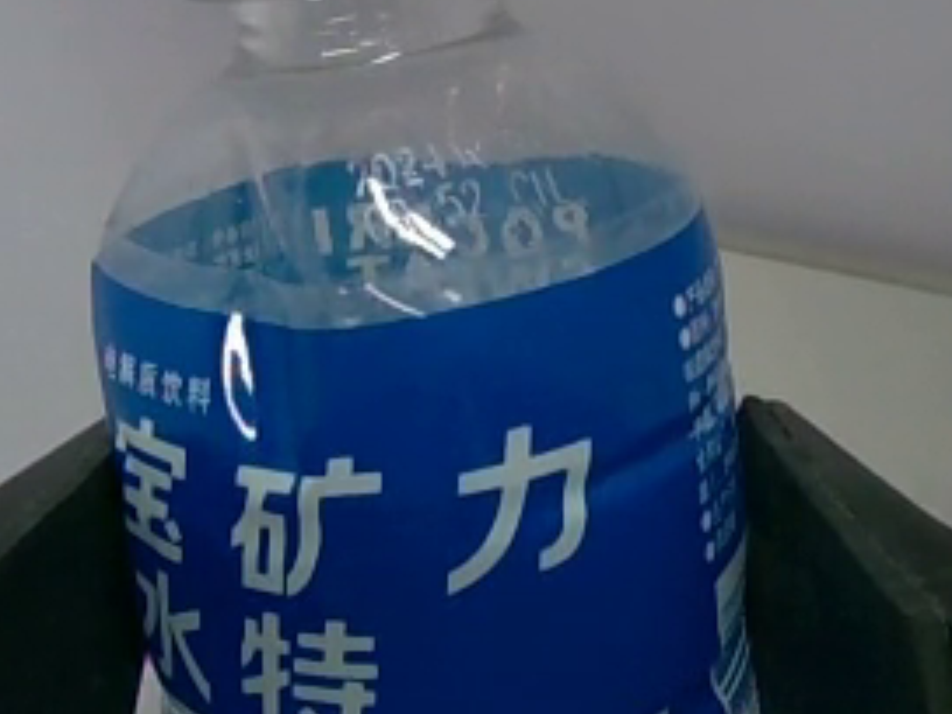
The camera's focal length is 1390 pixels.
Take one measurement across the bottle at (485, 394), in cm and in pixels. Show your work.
Physical span ≈ 5.5 cm
Endpoints: (113, 428), (726, 373)
Span in the image = sqrt((726 - 113)^2 + (428 - 373)^2) = 615 px
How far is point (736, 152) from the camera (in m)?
0.635
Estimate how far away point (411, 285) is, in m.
0.109
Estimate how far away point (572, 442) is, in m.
0.112
